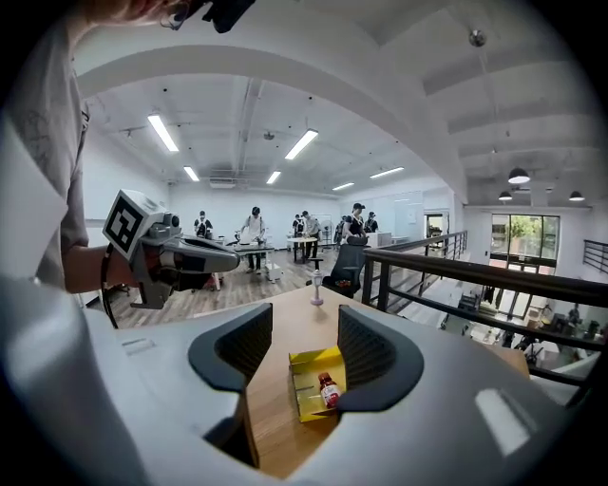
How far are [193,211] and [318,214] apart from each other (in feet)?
18.767

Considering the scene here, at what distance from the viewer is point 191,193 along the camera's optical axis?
4969 millimetres

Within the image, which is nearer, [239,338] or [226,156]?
[239,338]

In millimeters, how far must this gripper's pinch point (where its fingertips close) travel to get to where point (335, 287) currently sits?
1759

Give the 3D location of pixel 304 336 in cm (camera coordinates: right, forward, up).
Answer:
(0.1, 51.4, -39.6)

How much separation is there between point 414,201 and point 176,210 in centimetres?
929.0

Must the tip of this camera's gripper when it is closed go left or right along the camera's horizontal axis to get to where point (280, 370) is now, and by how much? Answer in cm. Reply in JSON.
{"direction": "left", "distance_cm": 6.6}

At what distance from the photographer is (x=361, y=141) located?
12.324ft

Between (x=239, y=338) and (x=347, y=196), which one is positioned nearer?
(x=239, y=338)

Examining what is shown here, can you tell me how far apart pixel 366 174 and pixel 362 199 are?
116.2 centimetres

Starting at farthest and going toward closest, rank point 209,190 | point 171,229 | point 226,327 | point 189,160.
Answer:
point 209,190
point 189,160
point 171,229
point 226,327

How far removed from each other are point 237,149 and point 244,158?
594mm

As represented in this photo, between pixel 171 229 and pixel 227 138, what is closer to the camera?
pixel 171 229

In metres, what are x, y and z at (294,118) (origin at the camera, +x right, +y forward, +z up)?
(-0.218, 2.772, 2.827)

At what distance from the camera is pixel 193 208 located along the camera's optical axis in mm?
5049

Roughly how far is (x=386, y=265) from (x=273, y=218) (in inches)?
237.69

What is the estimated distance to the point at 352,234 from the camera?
2.887m

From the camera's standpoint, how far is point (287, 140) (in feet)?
12.065

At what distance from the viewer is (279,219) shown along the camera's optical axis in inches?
259.08

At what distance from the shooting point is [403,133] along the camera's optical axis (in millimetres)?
1200

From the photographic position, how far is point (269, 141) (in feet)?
12.062

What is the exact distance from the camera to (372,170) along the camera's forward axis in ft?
17.746

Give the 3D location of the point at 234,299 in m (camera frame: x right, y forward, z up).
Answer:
(-1.265, 2.328, -1.099)

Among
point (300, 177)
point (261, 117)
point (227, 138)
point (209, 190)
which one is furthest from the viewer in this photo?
point (300, 177)

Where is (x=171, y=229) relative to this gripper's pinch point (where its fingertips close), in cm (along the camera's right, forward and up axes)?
(-18.8, 5.9, 6.7)

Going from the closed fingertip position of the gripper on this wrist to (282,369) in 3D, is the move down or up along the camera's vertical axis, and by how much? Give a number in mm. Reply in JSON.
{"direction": "down", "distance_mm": 355}

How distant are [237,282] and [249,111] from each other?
12.072 ft
